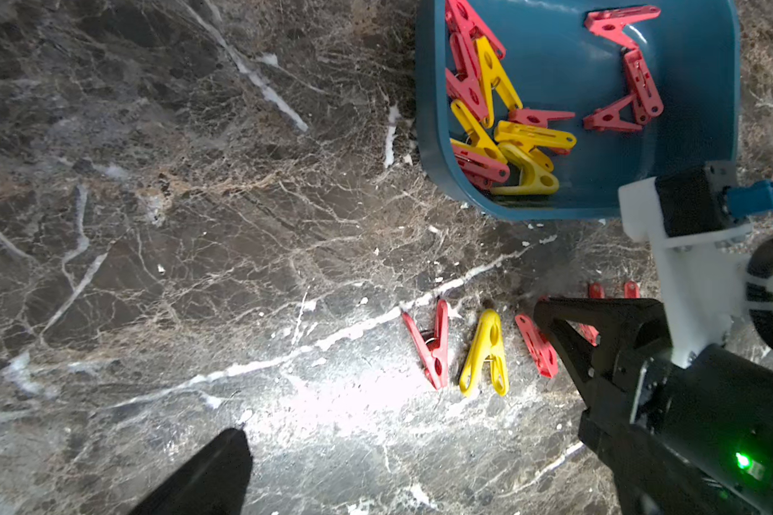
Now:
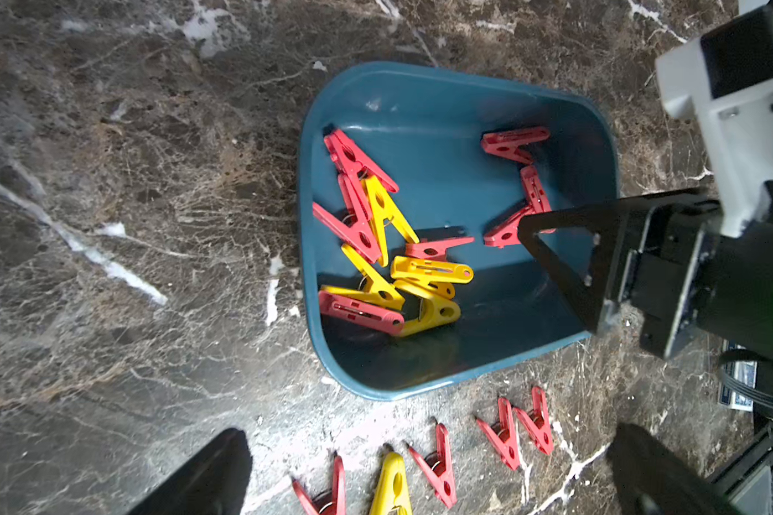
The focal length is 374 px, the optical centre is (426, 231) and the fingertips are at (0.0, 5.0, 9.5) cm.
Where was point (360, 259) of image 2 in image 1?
[468, 115]
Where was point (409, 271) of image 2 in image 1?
[514, 133]
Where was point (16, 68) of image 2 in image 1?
out of view
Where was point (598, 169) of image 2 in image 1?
[711, 60]
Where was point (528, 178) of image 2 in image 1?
[633, 62]
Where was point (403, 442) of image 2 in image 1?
[498, 304]
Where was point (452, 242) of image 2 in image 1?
[555, 113]
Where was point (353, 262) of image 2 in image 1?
[460, 120]
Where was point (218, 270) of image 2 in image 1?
[347, 109]
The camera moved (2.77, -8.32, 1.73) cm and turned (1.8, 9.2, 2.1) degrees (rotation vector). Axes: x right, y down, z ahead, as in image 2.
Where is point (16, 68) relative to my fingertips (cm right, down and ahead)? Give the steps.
Same point in image 1: out of view, so can't triangulate
Estimated depth: about 16.9 cm
Right of the camera: about -18.6 cm
Down from the camera: about -6.9 cm
Offset = (right, down, depth) - fingertips = (-18.6, -6.9, 16.9) - (0.0, 5.0, 9.5) = (-18.6, -11.9, 7.4) cm
Would closing now pinch that exact spot? no
